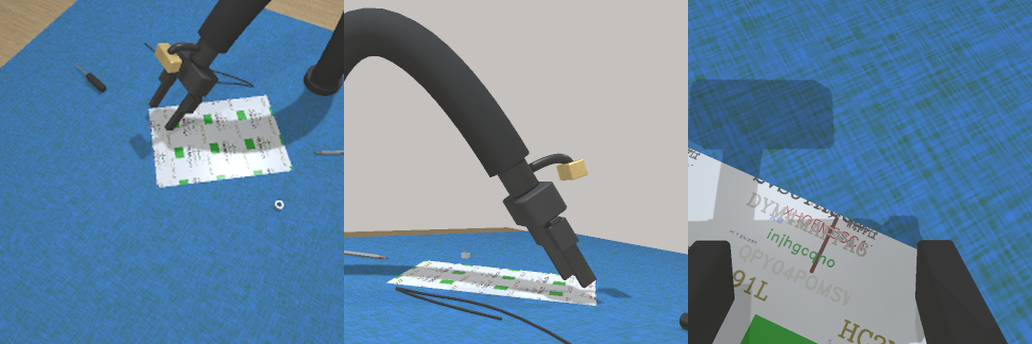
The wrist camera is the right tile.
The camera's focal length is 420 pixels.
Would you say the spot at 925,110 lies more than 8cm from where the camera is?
yep
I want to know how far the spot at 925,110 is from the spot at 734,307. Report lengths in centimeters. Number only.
11.5
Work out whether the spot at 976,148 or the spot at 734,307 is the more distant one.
spot at 976,148
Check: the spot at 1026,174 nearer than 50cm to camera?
yep
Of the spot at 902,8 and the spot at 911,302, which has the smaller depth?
spot at 911,302
